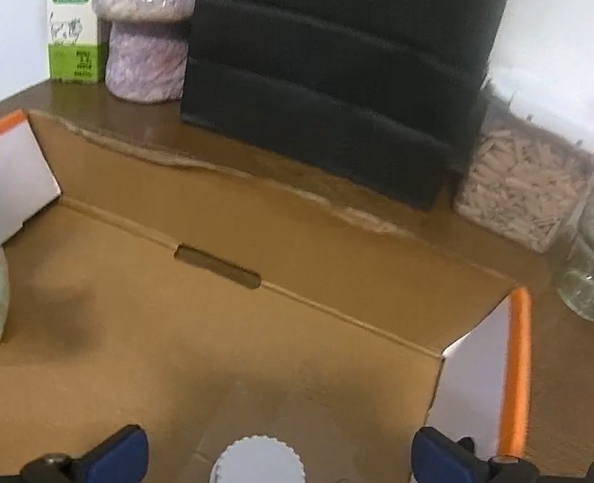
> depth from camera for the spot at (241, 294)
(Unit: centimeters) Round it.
Roughly 28 centimeters
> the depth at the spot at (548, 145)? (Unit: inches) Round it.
Roughly 13 inches
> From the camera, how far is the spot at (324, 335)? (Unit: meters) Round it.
Roughly 0.27 meters
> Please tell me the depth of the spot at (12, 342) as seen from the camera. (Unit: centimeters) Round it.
Roughly 22 centimeters
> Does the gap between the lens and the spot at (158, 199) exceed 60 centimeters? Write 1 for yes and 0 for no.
0
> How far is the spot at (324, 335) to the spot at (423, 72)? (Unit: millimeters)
Roughly 217 millimeters
